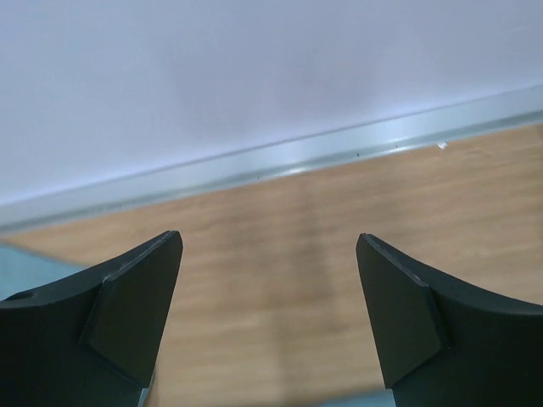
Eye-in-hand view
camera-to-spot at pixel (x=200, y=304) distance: 25.0 cm
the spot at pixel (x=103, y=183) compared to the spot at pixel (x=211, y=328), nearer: the spot at pixel (x=211, y=328)
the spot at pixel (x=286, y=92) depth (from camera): 24.1 cm
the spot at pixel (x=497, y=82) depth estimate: 24.5 cm
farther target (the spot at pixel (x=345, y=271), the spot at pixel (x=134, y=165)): the spot at pixel (x=134, y=165)
